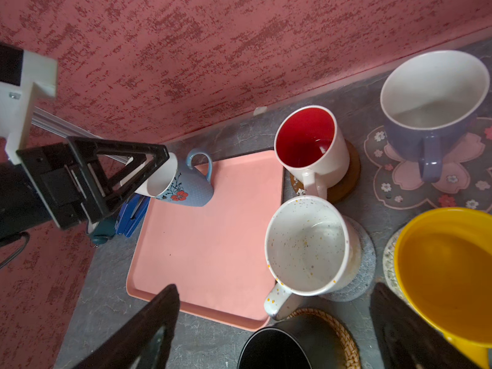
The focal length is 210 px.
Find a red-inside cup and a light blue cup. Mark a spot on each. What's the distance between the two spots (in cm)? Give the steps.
Red-inside cup: at (304, 137), depth ≈ 30.5 cm
Light blue cup: at (190, 190), depth ≈ 37.5 cm
Offset in the image plane ≈ 21.0 cm
Depth offset = 37.5 − 30.5 = 7.0 cm
Total distance = √(offset in the image plane² + depth offset²) = √(21.0² + 7.0²) = 22.1 cm
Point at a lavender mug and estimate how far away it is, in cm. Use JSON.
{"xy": [434, 91], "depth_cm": 24.1}
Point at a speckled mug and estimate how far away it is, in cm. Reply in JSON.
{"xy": [313, 249], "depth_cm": 28.3}
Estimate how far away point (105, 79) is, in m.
0.45
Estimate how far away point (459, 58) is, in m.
0.20
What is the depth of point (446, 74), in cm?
21.8
